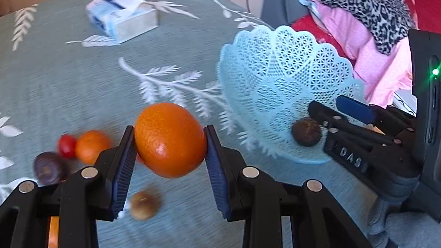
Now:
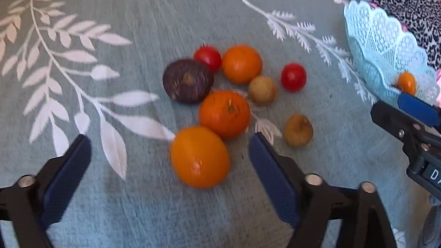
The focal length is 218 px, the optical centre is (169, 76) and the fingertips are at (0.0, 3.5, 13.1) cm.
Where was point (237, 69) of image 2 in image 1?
[85, 155]
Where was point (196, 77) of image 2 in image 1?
[53, 168]
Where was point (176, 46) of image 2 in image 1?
[52, 132]
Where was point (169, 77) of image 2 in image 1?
[37, 168]
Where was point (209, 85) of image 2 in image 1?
[63, 172]
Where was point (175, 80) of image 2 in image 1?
[39, 171]
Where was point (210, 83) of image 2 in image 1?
[63, 171]
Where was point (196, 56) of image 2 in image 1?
[59, 144]
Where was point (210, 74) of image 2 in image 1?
[62, 164]
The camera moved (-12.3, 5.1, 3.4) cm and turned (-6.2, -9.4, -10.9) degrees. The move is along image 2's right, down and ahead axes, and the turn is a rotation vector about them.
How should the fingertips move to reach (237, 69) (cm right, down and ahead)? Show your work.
Match in image 1: (85, 155)
Lens distortion: too large to triangulate
Depth ≈ 18.4 cm
Right of the camera ≈ 5.9 cm
Down from the camera ≈ -0.6 cm
From the fingertips = (right, down, depth) - fingertips = (5.9, -0.6, 18.4) - (0.0, 3.5, 13.1) = (5.9, -4.1, 5.3) cm
If I closed now, would that point be between the fingertips? no
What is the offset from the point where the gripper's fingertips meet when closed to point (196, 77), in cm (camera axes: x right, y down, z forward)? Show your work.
Match in image 1: (53, 168)
Lens distortion: too large to triangulate
Depth ≈ 17.4 cm
Right of the camera = (x - centre x) × depth / focal length = (196 - 169) × 17.4 / 218 = 2.2 cm
Down from the camera = (y - centre y) × depth / focal length = (77 - 76) × 17.4 / 218 = 0.1 cm
From the fingertips = (right, down, depth) - fingertips = (2.2, 0.1, 17.4) - (0.0, 3.5, 13.1) = (2.2, -3.4, 4.3) cm
If I closed now, would that point be between the fingertips? no
